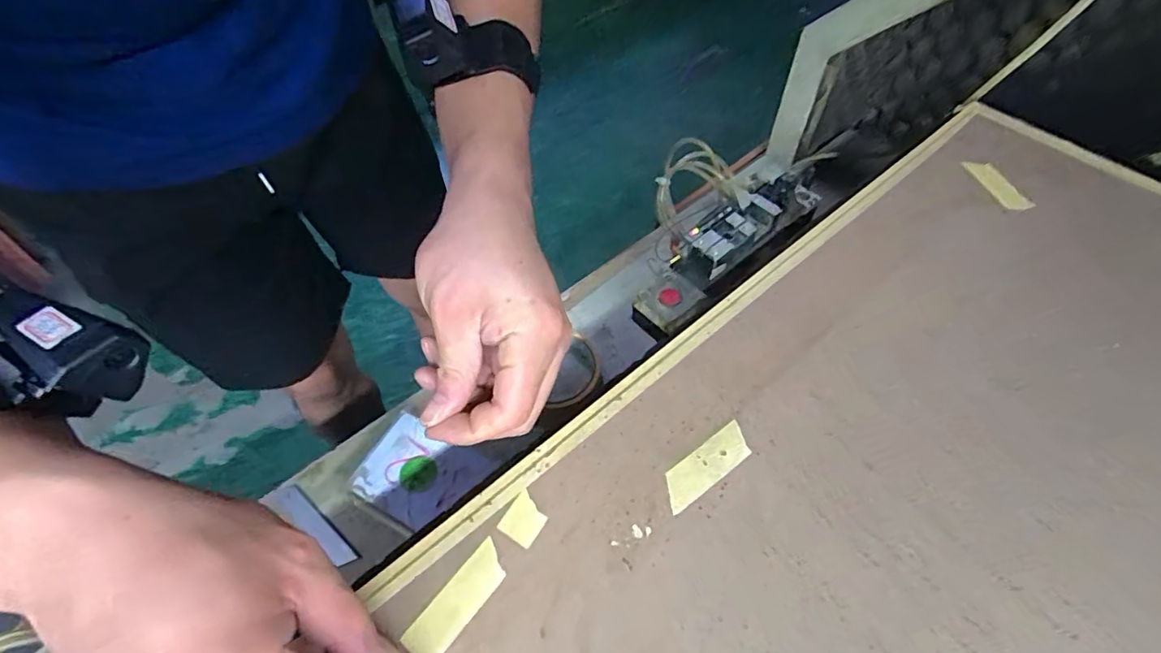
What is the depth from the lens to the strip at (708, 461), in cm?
28.4
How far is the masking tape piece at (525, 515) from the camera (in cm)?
27.3
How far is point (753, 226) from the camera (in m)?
0.41
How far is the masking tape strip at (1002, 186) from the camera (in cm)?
39.9
